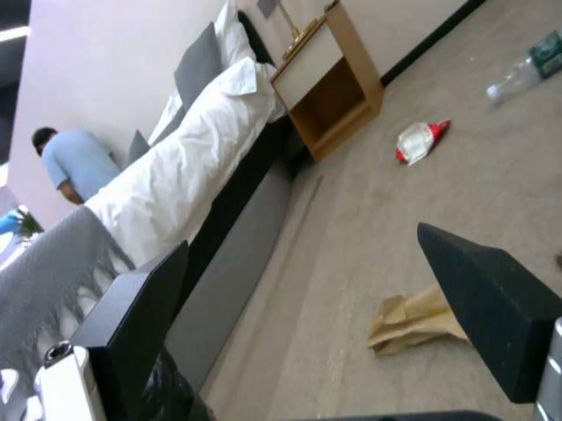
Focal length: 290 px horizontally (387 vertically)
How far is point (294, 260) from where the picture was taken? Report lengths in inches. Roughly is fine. It's about 40 inches away.
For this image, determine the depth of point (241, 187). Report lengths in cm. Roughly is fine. That's 128 centimeters.
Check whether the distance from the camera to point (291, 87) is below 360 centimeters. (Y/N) Y
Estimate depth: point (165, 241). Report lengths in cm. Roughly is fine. That's 88 centimeters.
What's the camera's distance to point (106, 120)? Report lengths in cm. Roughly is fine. 243 centimeters from the camera.
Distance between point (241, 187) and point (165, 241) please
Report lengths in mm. I get 467 millimeters.
